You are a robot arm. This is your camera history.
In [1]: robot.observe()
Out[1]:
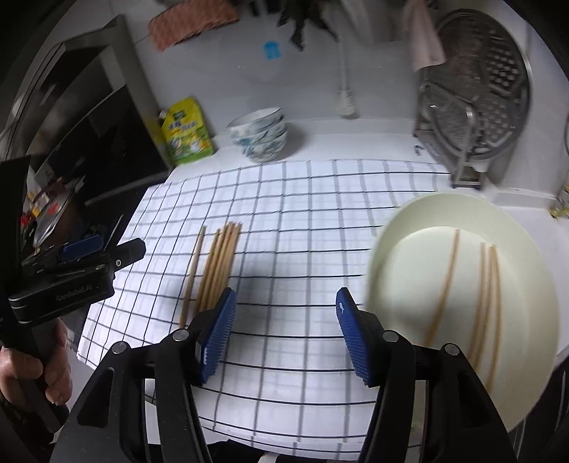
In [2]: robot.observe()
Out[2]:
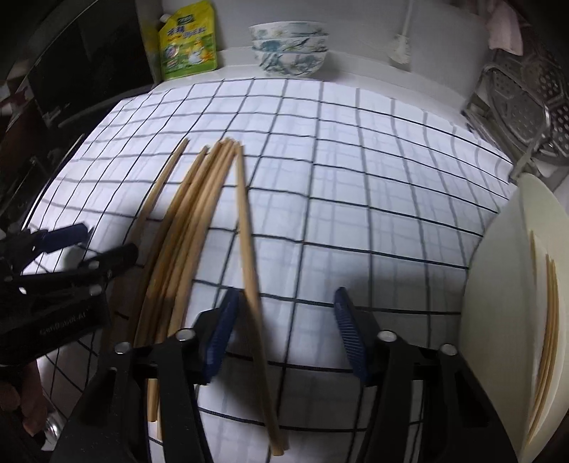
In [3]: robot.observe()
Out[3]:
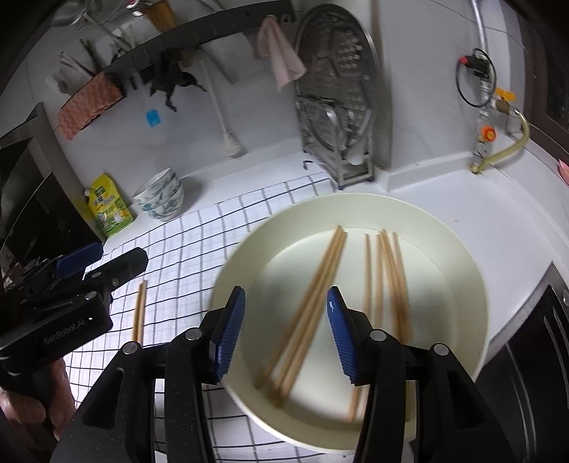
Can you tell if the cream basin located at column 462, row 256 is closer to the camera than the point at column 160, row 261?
Yes

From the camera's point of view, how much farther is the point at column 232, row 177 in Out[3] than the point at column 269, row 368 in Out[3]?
34.7 centimeters

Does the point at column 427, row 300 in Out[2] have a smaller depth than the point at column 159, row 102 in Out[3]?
Yes

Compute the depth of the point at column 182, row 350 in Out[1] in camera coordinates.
6.7 centimeters

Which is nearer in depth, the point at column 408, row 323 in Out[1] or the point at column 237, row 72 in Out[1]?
The point at column 408, row 323 in Out[1]

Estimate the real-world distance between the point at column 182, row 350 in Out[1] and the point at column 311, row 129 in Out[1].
54.3 centimeters

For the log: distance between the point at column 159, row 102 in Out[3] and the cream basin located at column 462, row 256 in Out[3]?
64.6 centimeters

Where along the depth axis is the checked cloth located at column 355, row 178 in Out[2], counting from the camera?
17.4 centimeters

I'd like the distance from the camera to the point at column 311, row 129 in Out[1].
49.1 centimeters

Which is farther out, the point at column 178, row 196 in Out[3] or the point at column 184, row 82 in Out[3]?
The point at column 178, row 196 in Out[3]

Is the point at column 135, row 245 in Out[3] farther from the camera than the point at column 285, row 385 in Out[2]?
Yes

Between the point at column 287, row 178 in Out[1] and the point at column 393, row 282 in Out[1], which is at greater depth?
The point at column 287, row 178 in Out[1]

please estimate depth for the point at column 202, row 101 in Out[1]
44.2 centimeters

